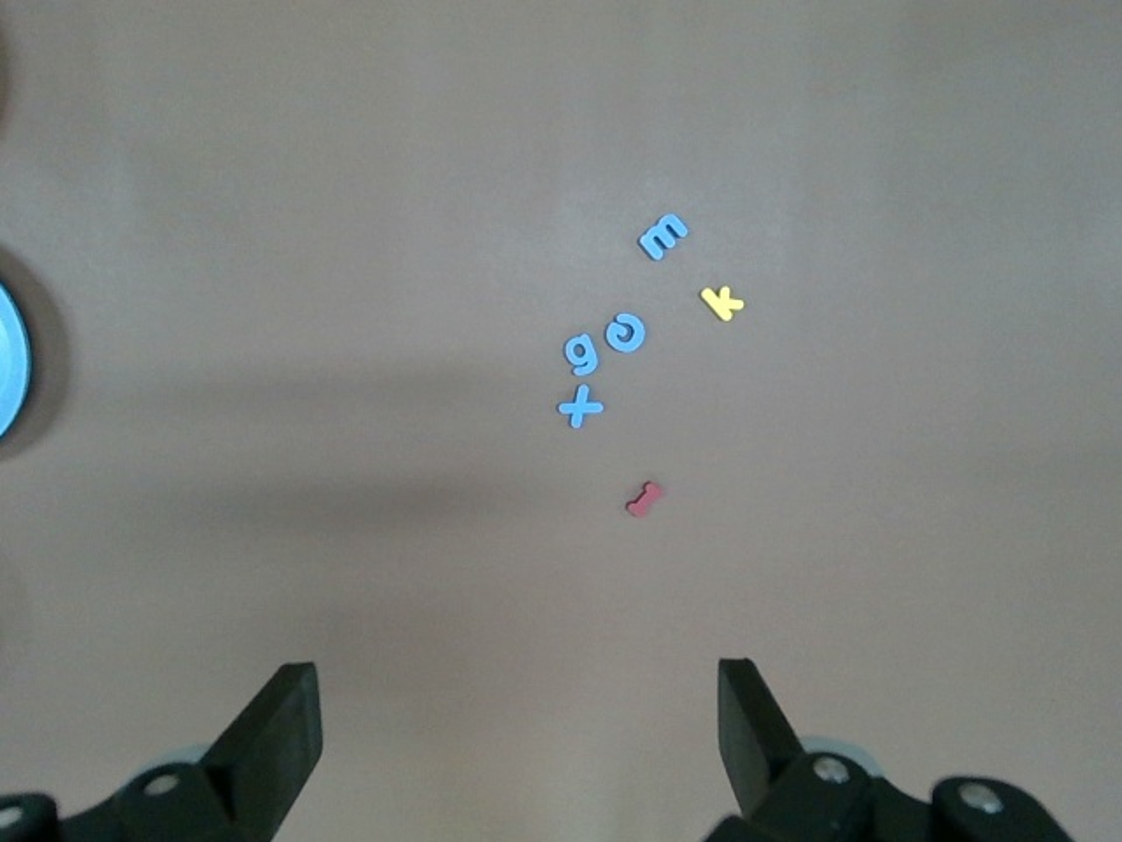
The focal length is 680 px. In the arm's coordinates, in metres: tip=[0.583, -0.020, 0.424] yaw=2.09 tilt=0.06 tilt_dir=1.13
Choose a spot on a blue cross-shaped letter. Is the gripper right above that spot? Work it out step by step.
Blue cross-shaped letter: pixel (582, 407)
Where the gripper would land: (531, 413)
Offset right in the picture ≈ 0.045 m
Offset up in the picture ≈ 0.004 m
Picture right, in the arm's axes = (cos(yaw), sin(yaw)) = (cos(2.09), sin(2.09)) = (-0.496, 0.868)
Picture up, in the arm's axes = (-sin(yaw), cos(yaw)) = (-0.868, -0.496)
Move = offset right × picture right + offset up × picture up = 0.045 × (-0.496, 0.868) + 0.004 × (-0.868, -0.496) = (-0.026, 0.037) m
New position = tip + move = (0.583, -0.020) + (-0.026, 0.037) = (0.557, 0.017) m
Distance to move = √((-0.026)² + 0.037²) = 0.045 m
Lined up (within 0.02 m)? 0.045 ≥ 0.02, so no
